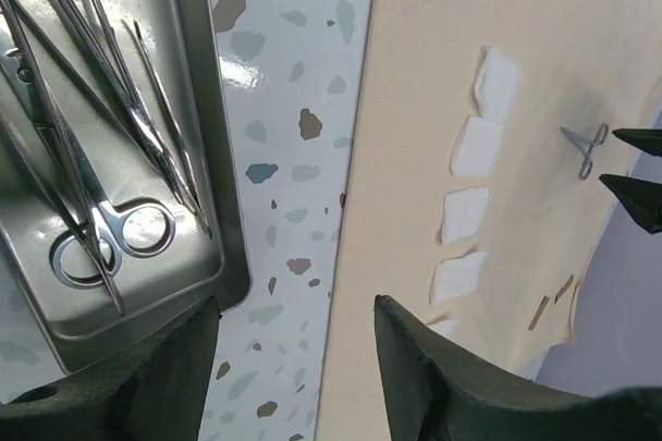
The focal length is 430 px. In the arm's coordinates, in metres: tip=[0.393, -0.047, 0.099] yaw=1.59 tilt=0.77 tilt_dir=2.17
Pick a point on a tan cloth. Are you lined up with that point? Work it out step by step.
Tan cloth: pixel (580, 25)
Spot straight below the gripper: (192, 219)
Error right in the picture ≈ 0.395 m
Error up in the picture ≈ 0.089 m
Picture right, in the arm's axes = (cos(yaw), sin(yaw)) = (cos(1.59), sin(1.59)) = (-0.019, 1.000)
Picture up, in the arm's axes = (-sin(yaw), cos(yaw)) = (-1.000, -0.019)
Move = error right × picture right + error up × picture up = 0.395 × (-0.019, 1.000) + 0.089 × (-1.000, -0.019) = (-0.097, 0.393) m
New position = tip + move = (0.393, -0.047) + (-0.097, 0.393) = (0.296, 0.346) m
Length of the move = √((-0.097)² + 0.393²) = 0.405 m
Lined up (within 0.02 m)? 0.405 ≥ 0.02, so no
